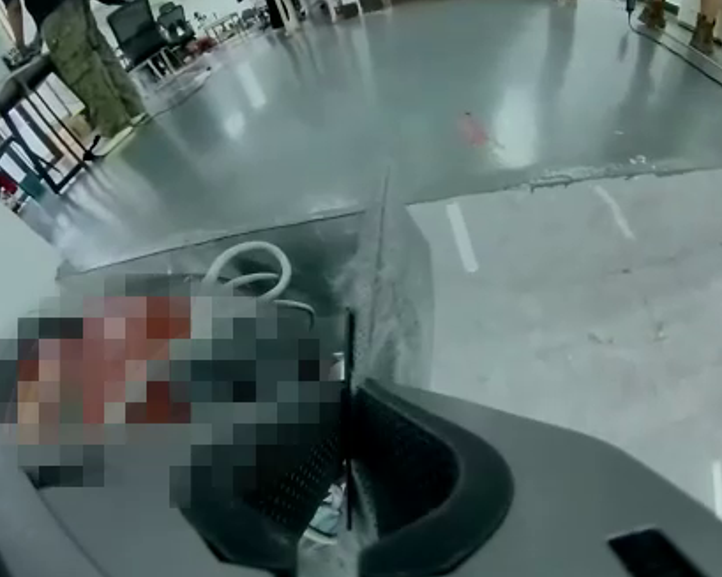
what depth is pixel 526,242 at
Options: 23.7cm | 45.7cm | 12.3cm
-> 23.7cm
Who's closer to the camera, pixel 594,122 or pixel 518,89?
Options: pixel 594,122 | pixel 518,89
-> pixel 594,122
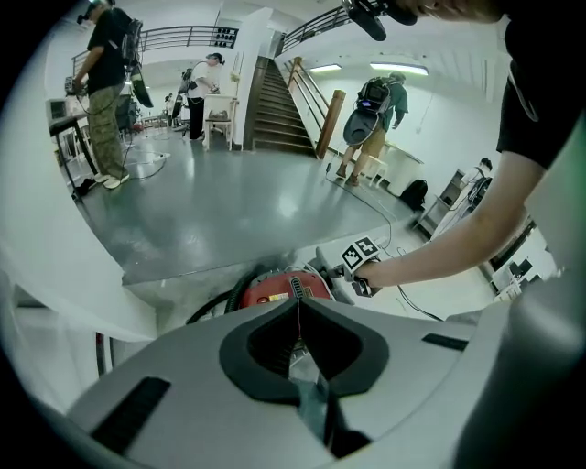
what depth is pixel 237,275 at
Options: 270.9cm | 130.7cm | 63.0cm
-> 63.0cm
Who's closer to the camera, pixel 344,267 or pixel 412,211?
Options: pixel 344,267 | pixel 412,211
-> pixel 344,267
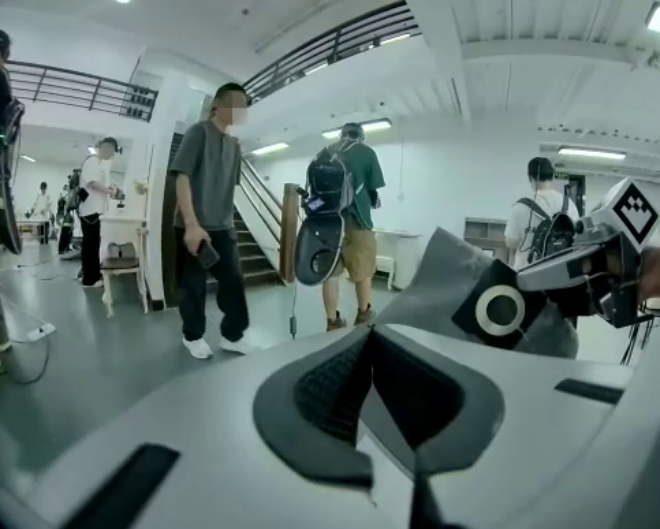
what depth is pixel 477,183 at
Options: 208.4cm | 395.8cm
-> 208.4cm
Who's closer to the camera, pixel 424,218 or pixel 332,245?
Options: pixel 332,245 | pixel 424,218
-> pixel 332,245
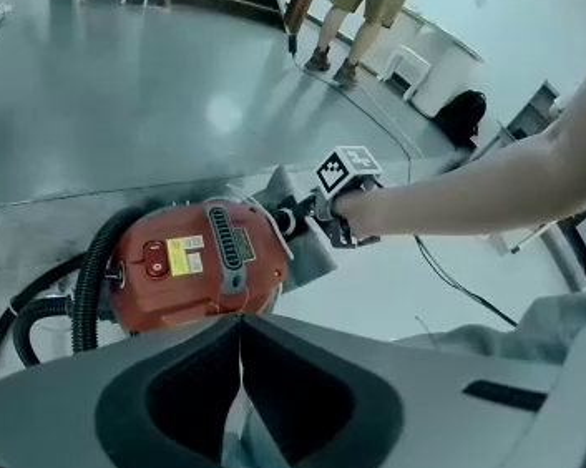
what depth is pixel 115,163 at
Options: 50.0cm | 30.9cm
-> 50.0cm
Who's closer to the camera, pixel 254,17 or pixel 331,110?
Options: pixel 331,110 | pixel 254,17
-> pixel 331,110
